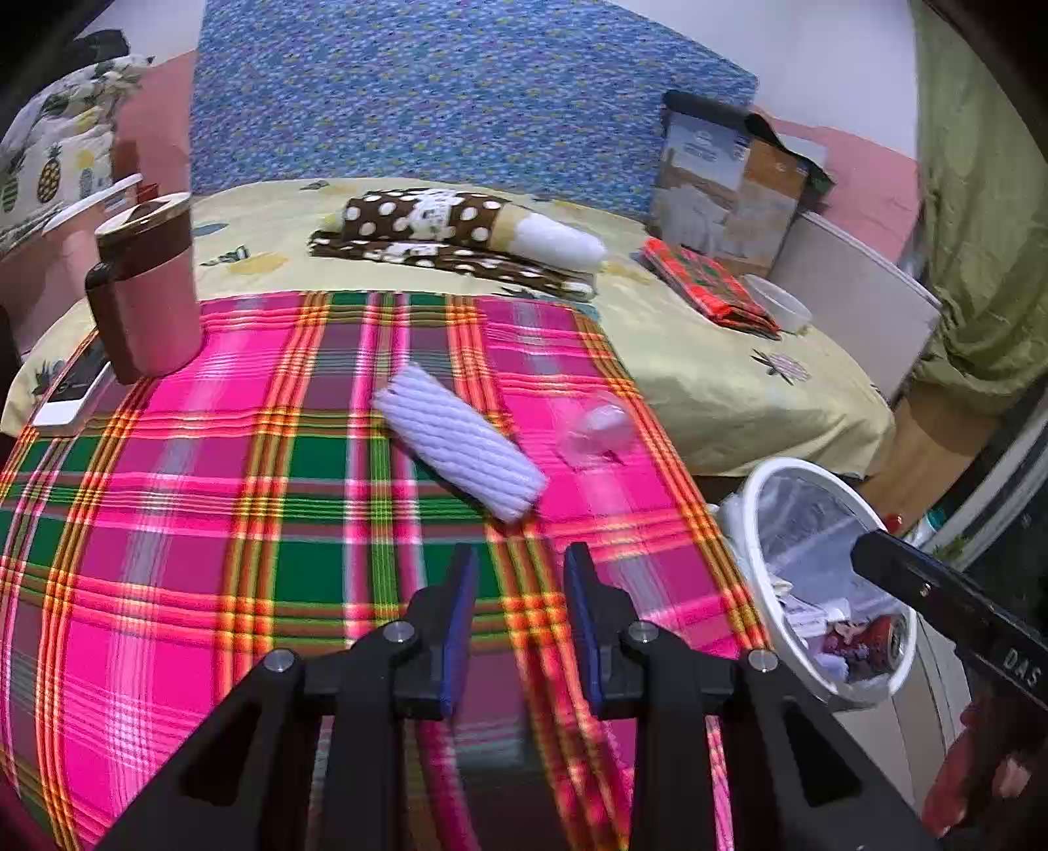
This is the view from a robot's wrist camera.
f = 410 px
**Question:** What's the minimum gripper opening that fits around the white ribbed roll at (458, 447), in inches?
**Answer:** 1.6 inches

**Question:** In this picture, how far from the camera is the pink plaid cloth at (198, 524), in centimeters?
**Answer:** 16.4 centimeters

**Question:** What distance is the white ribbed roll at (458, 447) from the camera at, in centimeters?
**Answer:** 20.8 centimeters

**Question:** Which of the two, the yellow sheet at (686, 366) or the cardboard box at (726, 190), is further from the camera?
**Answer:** the cardboard box

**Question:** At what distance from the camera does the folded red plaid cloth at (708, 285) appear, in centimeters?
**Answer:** 78.9 centimeters

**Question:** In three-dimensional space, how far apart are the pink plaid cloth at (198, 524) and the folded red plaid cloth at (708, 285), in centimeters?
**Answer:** 96.3 centimeters

